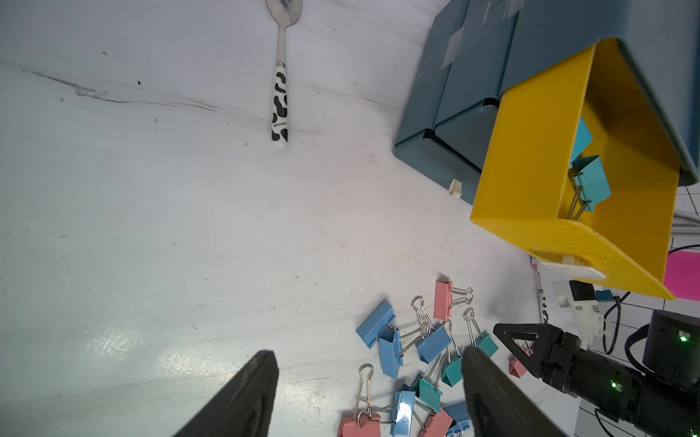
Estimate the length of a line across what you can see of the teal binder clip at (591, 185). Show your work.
Actual size ≈ 5.4 cm
Endpoints: (589, 212), (594, 155)
Size in pixels = √((594 − 589)² + (212 − 155)²) = 57 px
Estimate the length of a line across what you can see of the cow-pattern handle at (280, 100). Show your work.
Actual size ≈ 8.3 cm
Endpoints: (279, 146), (282, 65)
Size in pixels = √((282 − 279)² + (146 − 65)²) = 81 px
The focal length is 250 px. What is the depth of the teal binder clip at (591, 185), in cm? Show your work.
Depth = focal length × actual size ÷ size in pixels = 250 × 5.4 ÷ 57 = 23.7 cm
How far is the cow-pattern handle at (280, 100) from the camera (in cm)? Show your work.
Depth = focal length × actual size ÷ size in pixels = 250 × 8.3 ÷ 81 = 25.6 cm
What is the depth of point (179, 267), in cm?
22.1
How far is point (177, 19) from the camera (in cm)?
22.2
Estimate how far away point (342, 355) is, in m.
0.295
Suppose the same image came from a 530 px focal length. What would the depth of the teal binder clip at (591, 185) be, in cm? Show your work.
Depth = focal length × actual size ÷ size in pixels = 530 × 5.4 ÷ 57 = 50.2 cm
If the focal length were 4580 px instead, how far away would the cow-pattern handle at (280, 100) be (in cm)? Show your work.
Depth = focal length × actual size ÷ size in pixels = 4580 × 8.3 ÷ 81 = 469.3 cm
